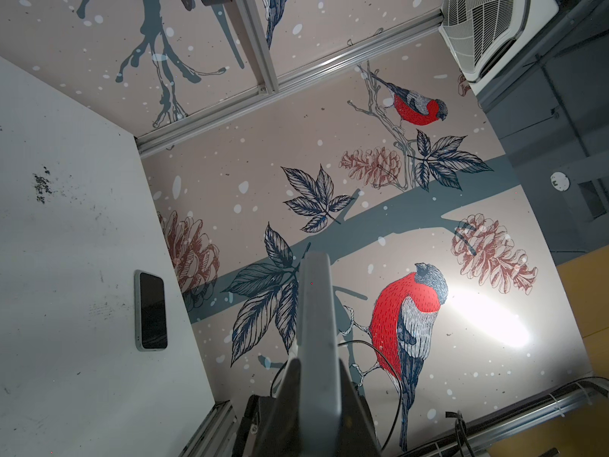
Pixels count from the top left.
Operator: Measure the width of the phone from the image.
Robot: 0.062 metres.
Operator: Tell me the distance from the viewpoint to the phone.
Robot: 0.506 metres.
